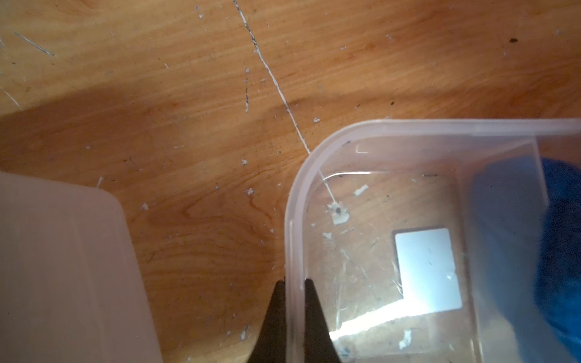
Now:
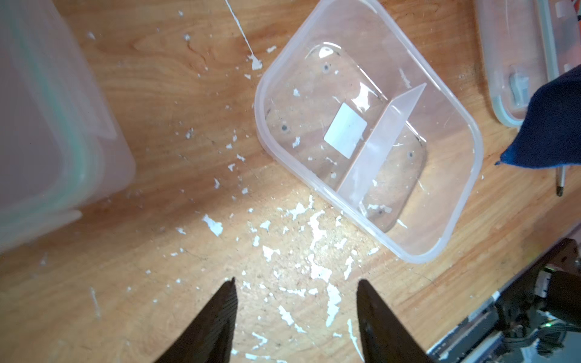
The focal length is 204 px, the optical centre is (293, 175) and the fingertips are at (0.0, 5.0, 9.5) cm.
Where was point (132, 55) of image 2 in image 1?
[185, 224]
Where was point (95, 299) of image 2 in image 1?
out of view
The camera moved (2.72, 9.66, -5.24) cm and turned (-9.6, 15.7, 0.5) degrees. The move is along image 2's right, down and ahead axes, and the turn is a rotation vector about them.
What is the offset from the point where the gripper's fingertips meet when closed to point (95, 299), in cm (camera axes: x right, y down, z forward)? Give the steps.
Same point in image 1: out of view, so can't triangulate
Depth ~ 14.8 cm
Right of the camera ~ -14.4 cm
Down from the camera ~ 8.4 cm
From the fingertips = (right, down, depth) - fingertips = (-14.4, 8.4, 14.8) - (0.0, 5.0, 9.5) = (-14.4, 3.4, 5.3) cm
Would the fingertips close on that exact spot? no
